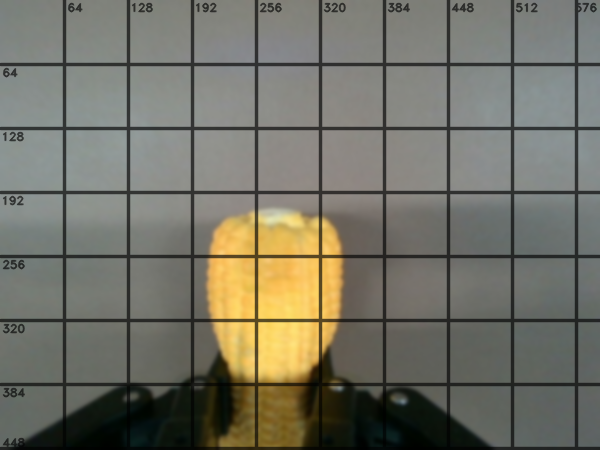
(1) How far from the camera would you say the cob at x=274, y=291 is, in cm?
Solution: 12.0
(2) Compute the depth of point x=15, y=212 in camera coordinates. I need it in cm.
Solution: 18.2
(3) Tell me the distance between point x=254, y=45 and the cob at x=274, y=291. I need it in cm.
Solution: 11.6
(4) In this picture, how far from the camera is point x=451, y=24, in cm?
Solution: 16.3
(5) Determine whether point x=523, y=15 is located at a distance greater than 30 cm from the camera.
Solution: No.
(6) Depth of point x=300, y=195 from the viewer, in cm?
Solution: 17.5
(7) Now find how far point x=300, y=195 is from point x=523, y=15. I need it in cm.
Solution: 12.9
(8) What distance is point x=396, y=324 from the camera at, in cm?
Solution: 18.2
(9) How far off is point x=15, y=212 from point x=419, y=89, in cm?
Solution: 20.8
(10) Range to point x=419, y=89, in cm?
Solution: 16.7
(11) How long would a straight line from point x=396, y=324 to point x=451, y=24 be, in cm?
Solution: 14.4
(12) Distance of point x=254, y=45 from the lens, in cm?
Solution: 16.7
